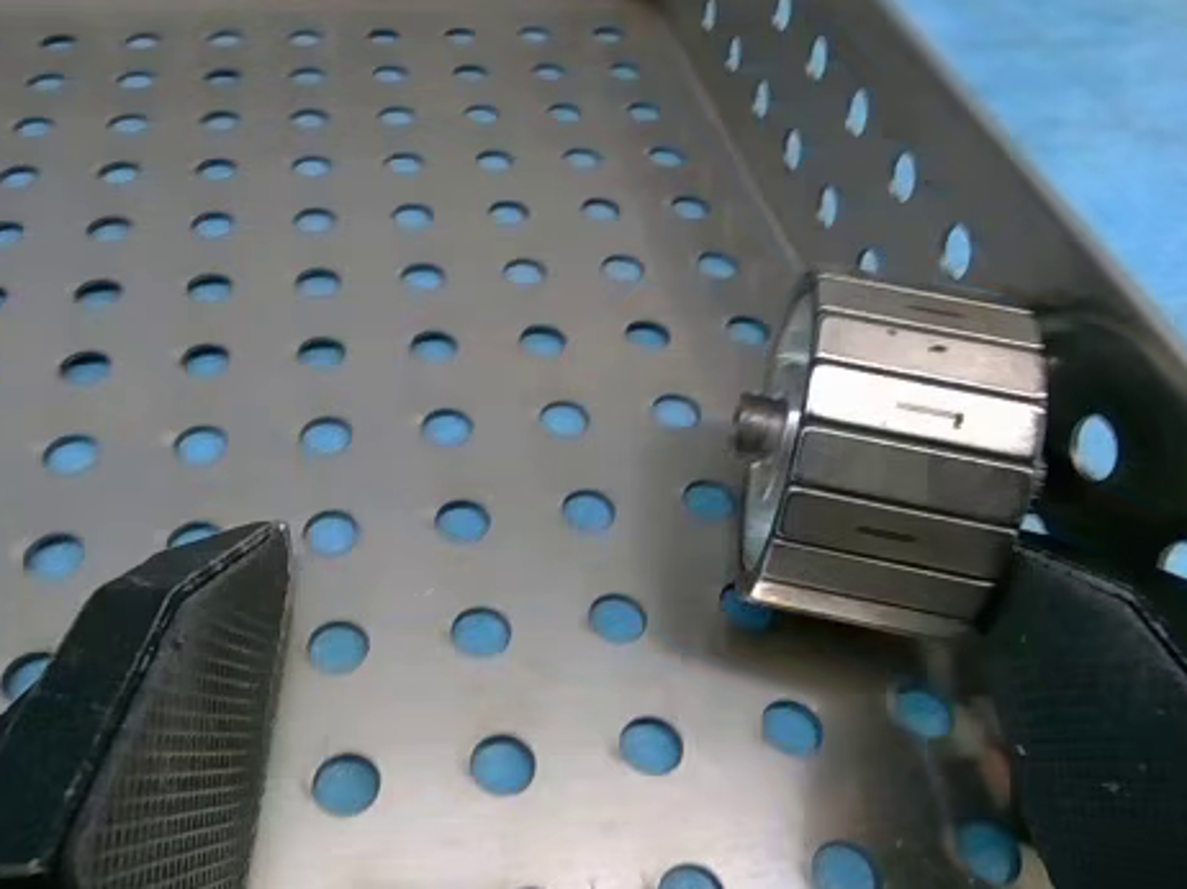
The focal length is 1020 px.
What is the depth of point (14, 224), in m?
0.149
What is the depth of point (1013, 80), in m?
0.202
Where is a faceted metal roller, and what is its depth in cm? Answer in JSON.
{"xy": [890, 440], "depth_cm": 9.3}
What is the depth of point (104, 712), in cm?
6.4
